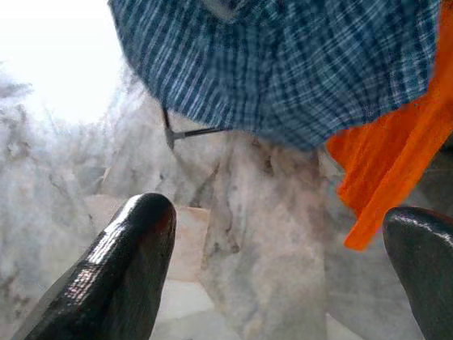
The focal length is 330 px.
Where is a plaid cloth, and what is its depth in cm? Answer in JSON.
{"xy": [367, 58], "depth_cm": 36.1}
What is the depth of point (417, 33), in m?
0.343
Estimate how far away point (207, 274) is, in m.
0.771
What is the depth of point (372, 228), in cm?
54.0
